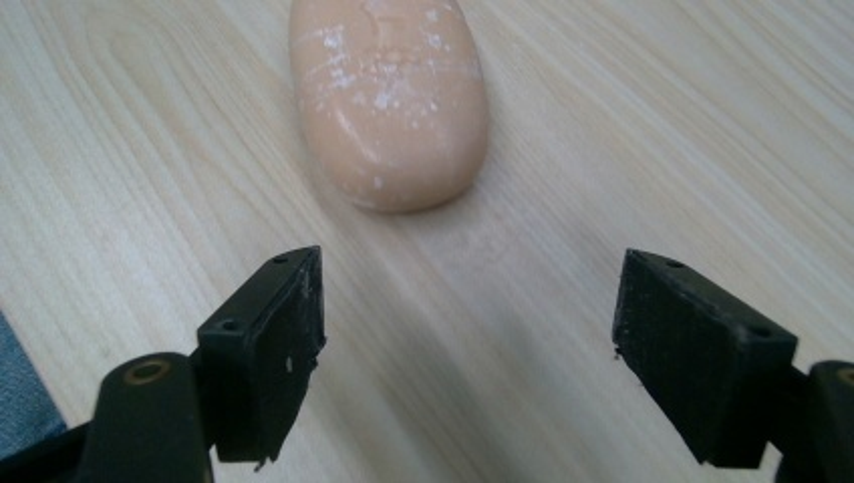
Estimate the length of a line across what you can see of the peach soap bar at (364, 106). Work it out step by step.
Physical size ≈ 5.7 cm
Endpoints: (297, 106), (488, 106)
Size in pixels = 488 − 297 = 191 px
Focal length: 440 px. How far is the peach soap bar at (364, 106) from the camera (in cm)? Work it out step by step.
Distance = focal length × physical size ÷ size in pixels = 440 × 5.7 ÷ 191 = 13.1 cm
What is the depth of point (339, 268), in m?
0.136
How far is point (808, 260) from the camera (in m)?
0.149
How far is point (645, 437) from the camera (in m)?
0.129
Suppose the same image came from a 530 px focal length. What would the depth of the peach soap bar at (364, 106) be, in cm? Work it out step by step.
Distance = focal length × physical size ÷ size in pixels = 530 × 5.7 ÷ 191 = 15.8 cm
